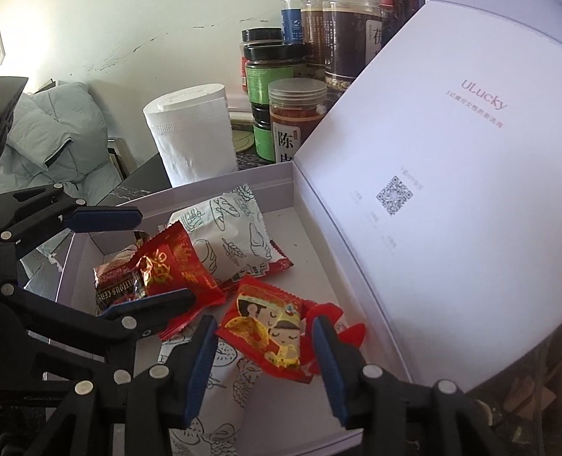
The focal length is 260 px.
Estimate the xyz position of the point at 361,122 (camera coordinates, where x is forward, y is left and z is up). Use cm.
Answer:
(17.3, -5.9, 7.7)

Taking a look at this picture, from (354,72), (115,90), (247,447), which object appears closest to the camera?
(247,447)

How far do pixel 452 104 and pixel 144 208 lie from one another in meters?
0.261

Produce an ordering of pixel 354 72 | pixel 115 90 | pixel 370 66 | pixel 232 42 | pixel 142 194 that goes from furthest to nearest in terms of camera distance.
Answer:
pixel 115 90 > pixel 232 42 > pixel 142 194 > pixel 354 72 > pixel 370 66

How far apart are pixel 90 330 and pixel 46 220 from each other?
8.1 centimetres

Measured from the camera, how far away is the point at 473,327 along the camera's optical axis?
9.8 cm

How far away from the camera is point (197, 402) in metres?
0.065

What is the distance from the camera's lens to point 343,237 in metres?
0.170

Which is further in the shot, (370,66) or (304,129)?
(304,129)

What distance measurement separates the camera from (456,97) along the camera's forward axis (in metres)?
0.121

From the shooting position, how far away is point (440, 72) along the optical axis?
0.424 feet

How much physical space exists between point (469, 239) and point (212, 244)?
0.164 m

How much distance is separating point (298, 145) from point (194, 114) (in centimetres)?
10.9

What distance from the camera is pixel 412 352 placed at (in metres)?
0.115

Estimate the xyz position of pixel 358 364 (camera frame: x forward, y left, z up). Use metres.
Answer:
(0.078, -0.027, -0.046)

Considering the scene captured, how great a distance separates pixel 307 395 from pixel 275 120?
0.245 metres

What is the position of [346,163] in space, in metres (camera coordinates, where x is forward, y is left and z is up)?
(0.175, -0.046, 0.045)

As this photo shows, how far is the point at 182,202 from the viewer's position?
230 mm

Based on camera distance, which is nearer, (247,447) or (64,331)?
(64,331)

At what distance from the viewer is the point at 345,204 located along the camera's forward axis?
0.172 meters

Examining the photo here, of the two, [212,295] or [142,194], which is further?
[142,194]

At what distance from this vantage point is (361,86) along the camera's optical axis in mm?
184

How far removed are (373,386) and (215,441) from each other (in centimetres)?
8.9
